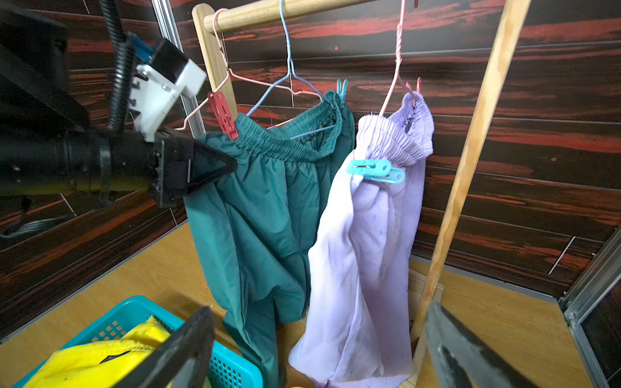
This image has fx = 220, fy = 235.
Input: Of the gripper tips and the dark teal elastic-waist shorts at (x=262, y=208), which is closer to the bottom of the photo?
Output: The gripper tips.
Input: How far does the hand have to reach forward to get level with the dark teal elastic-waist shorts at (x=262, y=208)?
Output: About 22.2 cm.
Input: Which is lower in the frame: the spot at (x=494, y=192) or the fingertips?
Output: The fingertips.
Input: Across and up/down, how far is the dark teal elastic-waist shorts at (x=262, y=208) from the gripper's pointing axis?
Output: Left by 8.2 cm and down by 8.0 cm.
